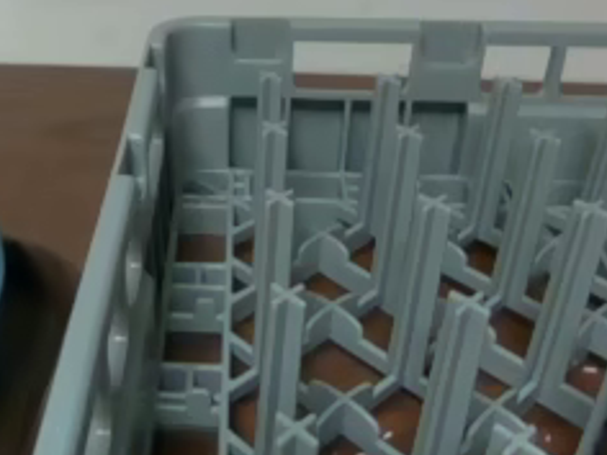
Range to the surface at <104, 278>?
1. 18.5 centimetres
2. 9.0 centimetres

1

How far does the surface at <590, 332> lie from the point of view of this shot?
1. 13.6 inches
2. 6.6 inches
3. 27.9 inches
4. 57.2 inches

1

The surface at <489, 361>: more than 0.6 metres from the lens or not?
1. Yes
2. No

2

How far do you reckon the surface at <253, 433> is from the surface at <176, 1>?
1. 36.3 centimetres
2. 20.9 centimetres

1

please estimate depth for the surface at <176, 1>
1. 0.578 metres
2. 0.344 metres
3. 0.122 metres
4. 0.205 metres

1

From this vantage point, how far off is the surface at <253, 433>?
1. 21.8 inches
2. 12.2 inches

2

